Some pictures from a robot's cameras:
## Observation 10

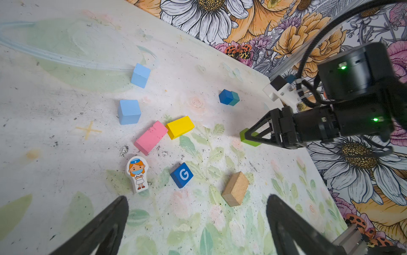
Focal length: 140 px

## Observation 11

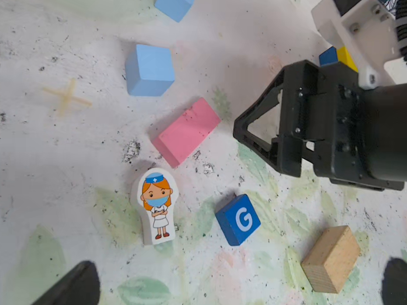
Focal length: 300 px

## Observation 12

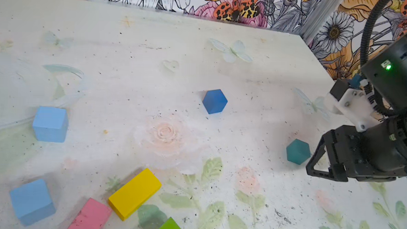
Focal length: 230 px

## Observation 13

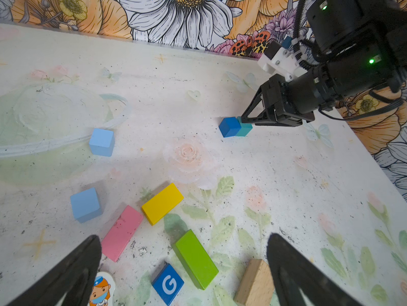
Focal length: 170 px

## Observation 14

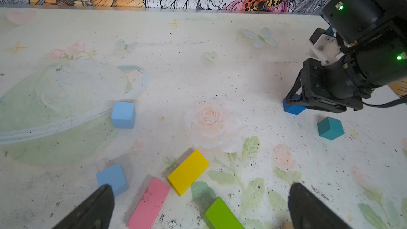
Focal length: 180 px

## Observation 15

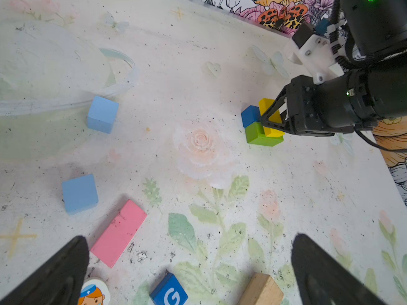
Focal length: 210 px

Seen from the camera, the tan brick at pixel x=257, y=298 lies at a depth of 252 mm.
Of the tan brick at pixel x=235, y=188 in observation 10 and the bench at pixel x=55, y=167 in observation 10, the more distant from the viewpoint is the tan brick.
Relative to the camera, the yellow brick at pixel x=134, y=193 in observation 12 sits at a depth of 288 mm.
